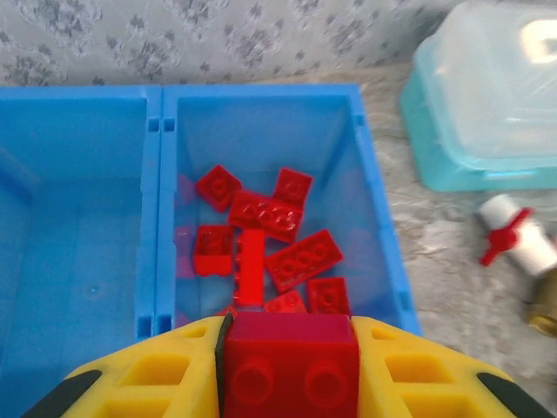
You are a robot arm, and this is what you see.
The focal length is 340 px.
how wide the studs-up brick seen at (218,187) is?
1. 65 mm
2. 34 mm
2.
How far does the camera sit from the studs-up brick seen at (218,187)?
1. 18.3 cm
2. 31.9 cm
2.
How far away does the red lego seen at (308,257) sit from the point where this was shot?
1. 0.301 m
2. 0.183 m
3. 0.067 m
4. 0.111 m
1.
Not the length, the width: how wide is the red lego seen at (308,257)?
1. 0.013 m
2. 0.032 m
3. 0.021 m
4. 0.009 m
2.
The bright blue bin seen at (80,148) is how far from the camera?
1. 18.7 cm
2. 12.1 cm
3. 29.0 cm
3.
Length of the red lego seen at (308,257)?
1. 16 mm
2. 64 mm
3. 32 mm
2.
